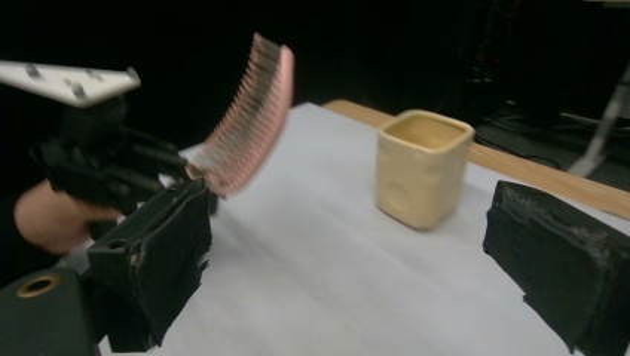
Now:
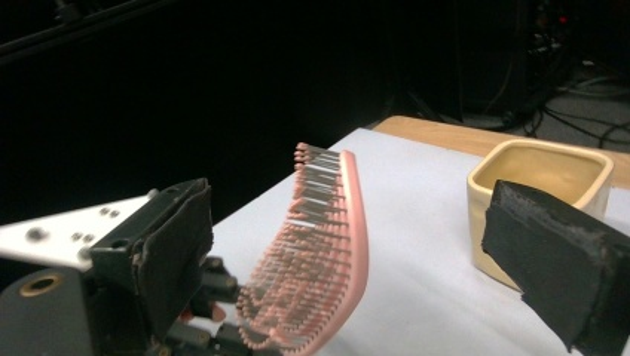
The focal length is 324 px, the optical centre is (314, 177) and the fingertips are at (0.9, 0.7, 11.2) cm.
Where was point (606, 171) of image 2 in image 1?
[466, 135]
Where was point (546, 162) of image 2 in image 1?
[436, 130]
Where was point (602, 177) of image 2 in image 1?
[462, 137]
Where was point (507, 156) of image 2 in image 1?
[413, 123]
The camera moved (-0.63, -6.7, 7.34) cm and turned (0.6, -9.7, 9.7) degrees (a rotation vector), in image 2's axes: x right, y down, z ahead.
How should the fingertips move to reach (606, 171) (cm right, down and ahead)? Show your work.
In image 1: (466, 135)
Lens distortion: small
Corrected for the turn = (466, 135) rotated by (-0.6, 9.7, -9.7) degrees = (528, 102)
Shift in x = 528 − 606 = -78 px
Pixels from centre = 528 − 314 = 214 px
Depth = (focal length × move right − pixels from centre × move ahead) ÷ shift = (324 × (-0.63) − 214 × 7.34) ÷ (-78) = (-204.12 − 1570.76) ÷ (-78) = -1774.88 ÷ (-78) = 22.8 cm
Right of the camera ≈ 20.8 cm
Down from the camera ≈ -0.4 cm
Offset = (right, down, depth) − fingertips = (20.8, -0.4, 22.8) − (0.9, 0.7, 11.2) = (19.9, -1.1, 11.6) cm
Between the fingers? no
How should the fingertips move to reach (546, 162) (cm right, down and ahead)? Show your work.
In image 1: (436, 130)
Lens distortion: small
Corrected for the turn = (436, 130) rotated by (-0.6, 9.7, -9.7) degrees = (492, 103)
Shift in y = 103 − 162 = -59 px
Pixels from centre = 103 − 177 = -74 px
Depth = (focal length × move down − pixels from centre × move ahead) ÷ shift = (324 × (-6.7) − (-74) × 7.34) ÷ (-59) = (-2170.8 − (-543.16)) ÷ (-59) = -1627.64 ÷ (-59) = 27.6 cm
Right of the camera = (x − centre x) × depth ÷ focal length = (546 − 314) × 27.6 ÷ 324 = 19.8 cm
Down from the camera = (y − centre y) × depth ÷ focal length = (162 − 177) × 27.6 ÷ 324 = -1.3 cm
Offset = (right, down, depth) − fingertips = (19.8, -1.3, 27.6) − (0.9, 0.7, 11.2) = (18.9, -2.0, 16.4) cm
Between the fingers? no
